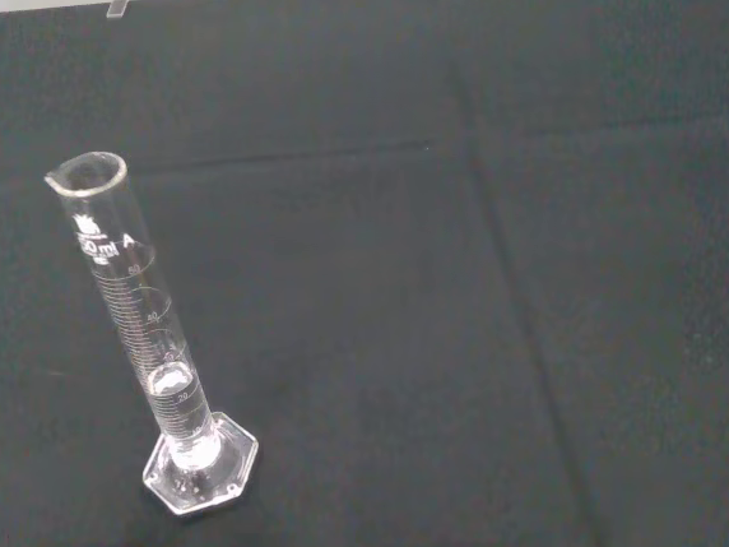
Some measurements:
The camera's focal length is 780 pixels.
Who is nearer to the camera, the cylinder at 144,335 or the point at 611,302?
a. the cylinder at 144,335 b. the point at 611,302
a

Let me know whether the point at 64,9 is farther from the camera than 100 cm.
a. No b. Yes
a

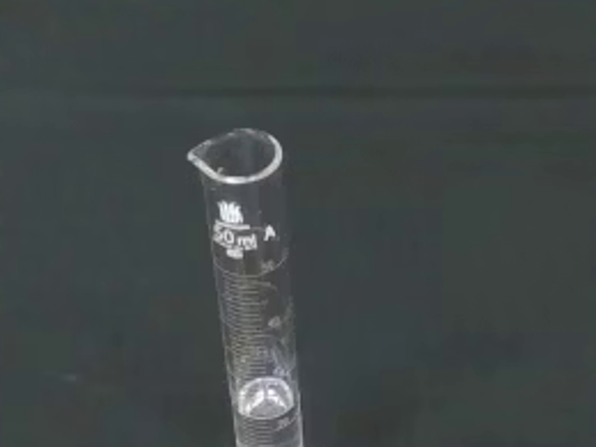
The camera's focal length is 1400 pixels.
Who is nearer to the camera, the point at 397,72 or the cylinder at 255,354?
a. the point at 397,72 b. the cylinder at 255,354
b

Let me know whether the point at 157,90 is farther from the camera than 100 cm.
a. Yes b. No
b

